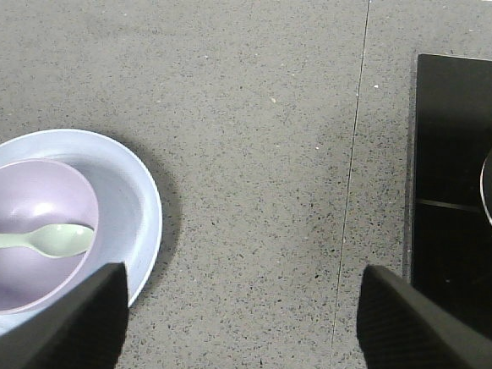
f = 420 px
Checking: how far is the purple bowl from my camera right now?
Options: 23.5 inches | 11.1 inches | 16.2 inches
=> 16.2 inches
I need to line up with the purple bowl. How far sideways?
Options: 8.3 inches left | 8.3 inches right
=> 8.3 inches left
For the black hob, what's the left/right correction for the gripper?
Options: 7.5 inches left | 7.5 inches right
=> 7.5 inches right
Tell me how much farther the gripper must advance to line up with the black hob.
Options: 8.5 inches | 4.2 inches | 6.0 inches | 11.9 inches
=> 8.5 inches
